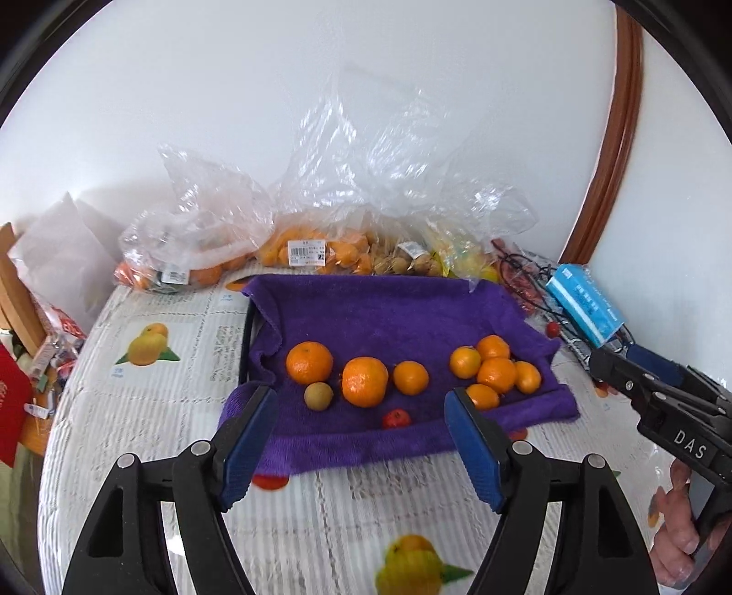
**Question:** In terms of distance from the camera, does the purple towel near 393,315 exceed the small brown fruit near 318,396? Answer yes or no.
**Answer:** yes

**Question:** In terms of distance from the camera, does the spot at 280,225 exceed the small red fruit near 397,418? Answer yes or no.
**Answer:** yes

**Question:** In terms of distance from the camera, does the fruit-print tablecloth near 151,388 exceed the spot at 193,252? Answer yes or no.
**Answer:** no

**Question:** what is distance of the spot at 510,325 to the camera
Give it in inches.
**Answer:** 13.1 in

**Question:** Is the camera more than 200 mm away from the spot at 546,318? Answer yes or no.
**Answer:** yes

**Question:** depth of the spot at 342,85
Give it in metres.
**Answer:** 0.236 m

